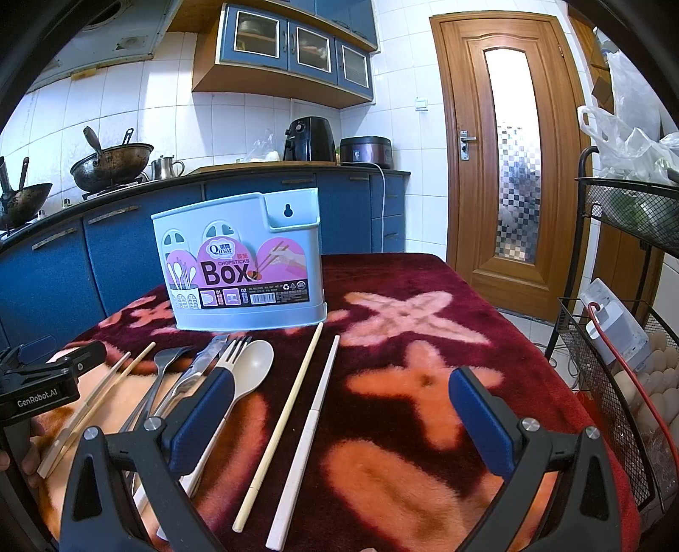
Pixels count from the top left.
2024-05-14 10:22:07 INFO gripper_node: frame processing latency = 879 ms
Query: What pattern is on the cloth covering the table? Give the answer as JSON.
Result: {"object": "table cloth", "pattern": "large orange and pink flower-like shapes on dark red"}
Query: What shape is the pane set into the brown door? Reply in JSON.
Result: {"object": "door pane", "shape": "tall narrow panel"}
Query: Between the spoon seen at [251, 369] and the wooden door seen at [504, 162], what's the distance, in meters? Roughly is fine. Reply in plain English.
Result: Straight-line distance, the spoon seen at [251, 369] to the wooden door seen at [504, 162]: 1.52m.
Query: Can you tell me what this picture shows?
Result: A kitchen with blue cabinets is seen behind a cloth-covered surface holding chopsticks, cutlery and a light blue holder, with dark gripper jaws in the foreground.
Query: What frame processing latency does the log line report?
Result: The log line reports a frame processing latency of 879 ms.
